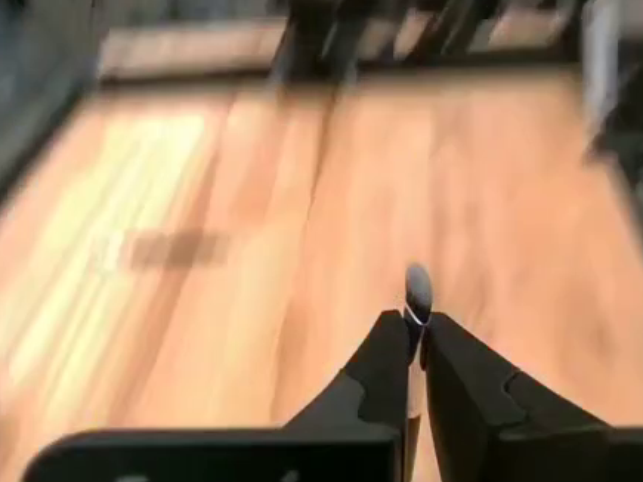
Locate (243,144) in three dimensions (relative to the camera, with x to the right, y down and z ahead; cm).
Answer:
(-9.7, -12.2, 62.4)

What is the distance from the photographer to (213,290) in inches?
18.57

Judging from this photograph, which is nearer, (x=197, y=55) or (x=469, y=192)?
(x=469, y=192)

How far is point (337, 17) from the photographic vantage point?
65.7 cm

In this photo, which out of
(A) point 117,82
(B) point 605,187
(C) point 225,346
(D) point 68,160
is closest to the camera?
(C) point 225,346

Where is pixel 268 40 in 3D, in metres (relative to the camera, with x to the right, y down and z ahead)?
(-0.081, -0.316, 0.775)

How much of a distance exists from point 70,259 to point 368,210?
1.049ft

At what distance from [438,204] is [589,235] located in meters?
0.151

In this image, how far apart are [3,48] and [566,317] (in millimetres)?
3049

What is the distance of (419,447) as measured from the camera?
1.111 feet

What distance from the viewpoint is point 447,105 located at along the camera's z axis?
611 mm

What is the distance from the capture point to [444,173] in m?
0.527

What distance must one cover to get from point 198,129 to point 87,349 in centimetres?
32.7

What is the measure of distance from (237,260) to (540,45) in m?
0.509

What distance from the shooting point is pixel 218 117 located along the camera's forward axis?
672 millimetres

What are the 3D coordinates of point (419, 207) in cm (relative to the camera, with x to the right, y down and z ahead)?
(10.4, -3.5, 49.8)

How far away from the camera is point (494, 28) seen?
0.683 metres

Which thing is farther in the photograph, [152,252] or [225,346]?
[152,252]

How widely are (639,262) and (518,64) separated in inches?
13.40

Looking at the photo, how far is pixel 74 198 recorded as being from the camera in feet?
1.980

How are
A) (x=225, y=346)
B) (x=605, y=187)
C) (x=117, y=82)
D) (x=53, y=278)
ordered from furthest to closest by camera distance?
1. (x=117, y=82)
2. (x=53, y=278)
3. (x=605, y=187)
4. (x=225, y=346)

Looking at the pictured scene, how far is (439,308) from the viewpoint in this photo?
41.4cm

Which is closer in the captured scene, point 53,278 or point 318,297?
point 318,297
